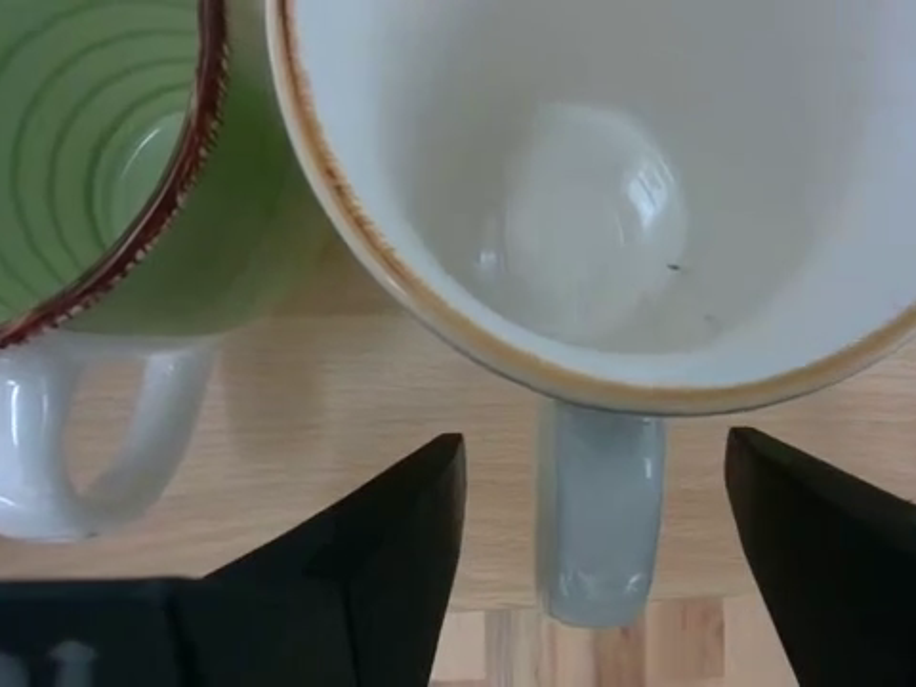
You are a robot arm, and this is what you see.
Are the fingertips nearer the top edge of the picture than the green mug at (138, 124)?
no
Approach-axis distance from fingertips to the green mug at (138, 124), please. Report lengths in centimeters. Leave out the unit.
6.9
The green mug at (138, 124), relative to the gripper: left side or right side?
left
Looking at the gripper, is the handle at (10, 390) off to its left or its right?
left
